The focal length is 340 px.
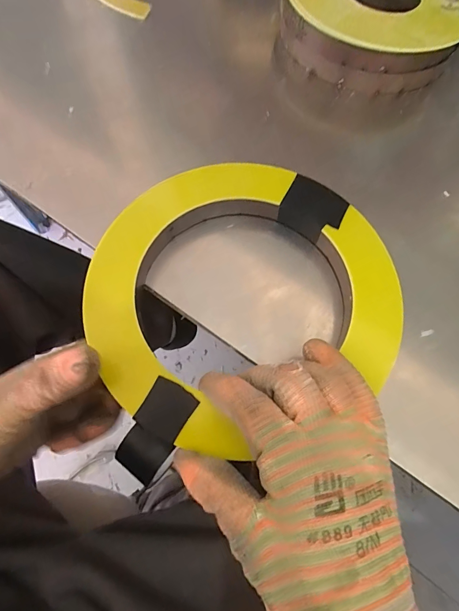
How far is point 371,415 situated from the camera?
189 millimetres

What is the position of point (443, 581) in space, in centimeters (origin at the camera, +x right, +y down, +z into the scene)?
(51.7, 66.6, 82.5)

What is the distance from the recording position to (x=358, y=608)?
0.444 ft

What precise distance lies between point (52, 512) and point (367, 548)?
322 mm

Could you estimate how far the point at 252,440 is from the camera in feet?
0.546

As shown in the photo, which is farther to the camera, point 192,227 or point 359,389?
point 192,227

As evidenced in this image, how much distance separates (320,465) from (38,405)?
15.6 centimetres

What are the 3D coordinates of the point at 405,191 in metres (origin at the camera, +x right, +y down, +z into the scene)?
(0.327, -0.212, 0.635)

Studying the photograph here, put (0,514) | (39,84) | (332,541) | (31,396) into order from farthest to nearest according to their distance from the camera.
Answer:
(39,84) → (0,514) → (31,396) → (332,541)

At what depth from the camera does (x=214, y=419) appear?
20.4 centimetres

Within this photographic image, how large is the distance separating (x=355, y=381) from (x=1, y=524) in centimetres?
34.2

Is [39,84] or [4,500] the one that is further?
[39,84]

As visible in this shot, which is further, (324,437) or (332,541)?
(324,437)

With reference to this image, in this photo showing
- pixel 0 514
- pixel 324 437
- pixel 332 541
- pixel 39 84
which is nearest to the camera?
pixel 332 541

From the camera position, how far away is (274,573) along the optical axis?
0.488 feet

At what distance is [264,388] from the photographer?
0.621ft

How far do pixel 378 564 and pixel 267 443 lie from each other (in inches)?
2.57

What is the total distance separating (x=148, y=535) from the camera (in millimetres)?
366

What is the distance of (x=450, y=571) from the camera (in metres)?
0.830

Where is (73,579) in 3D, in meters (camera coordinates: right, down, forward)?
(-0.139, 0.244, 0.304)

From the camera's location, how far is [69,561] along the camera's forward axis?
312mm

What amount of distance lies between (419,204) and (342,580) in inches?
26.19

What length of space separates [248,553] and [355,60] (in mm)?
403
